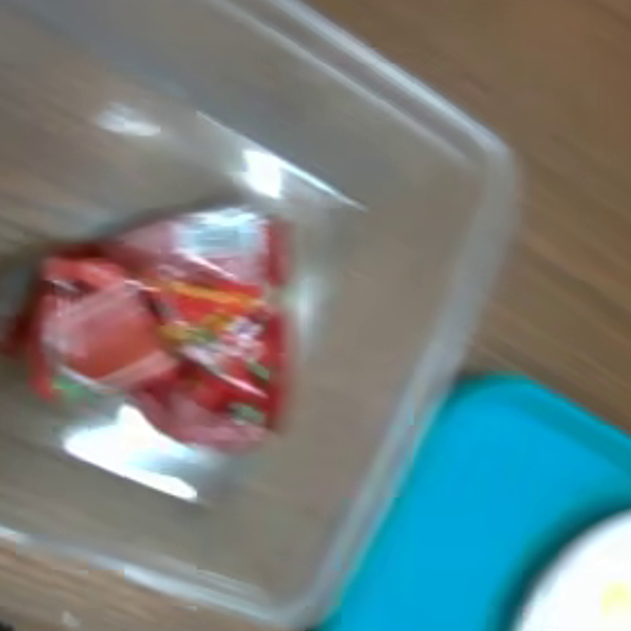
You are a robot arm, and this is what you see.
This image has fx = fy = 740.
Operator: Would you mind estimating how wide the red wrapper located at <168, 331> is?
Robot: Close to 10.7 cm.
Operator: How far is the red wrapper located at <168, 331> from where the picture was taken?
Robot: Depth: 28.4 cm.
